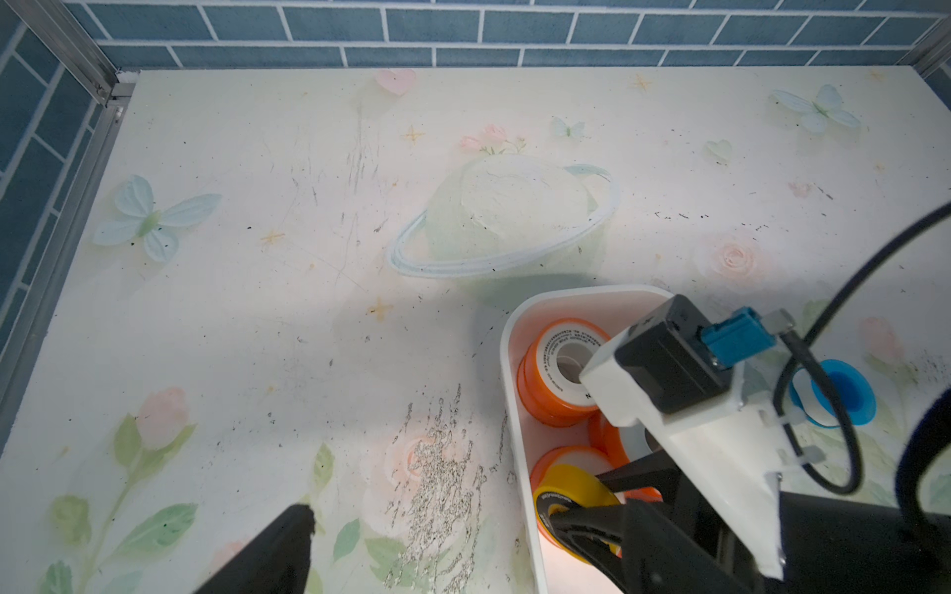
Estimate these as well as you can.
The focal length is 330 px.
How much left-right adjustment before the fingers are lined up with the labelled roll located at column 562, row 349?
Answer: Estimate: 7.8 cm to the right.
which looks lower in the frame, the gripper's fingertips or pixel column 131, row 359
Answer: In the frame, the gripper's fingertips appear lower than pixel column 131, row 359.
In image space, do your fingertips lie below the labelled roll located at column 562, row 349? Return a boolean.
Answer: True.
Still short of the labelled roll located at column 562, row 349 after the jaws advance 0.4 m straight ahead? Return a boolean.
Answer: False
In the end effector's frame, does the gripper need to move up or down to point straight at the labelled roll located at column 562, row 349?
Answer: The gripper should go down.
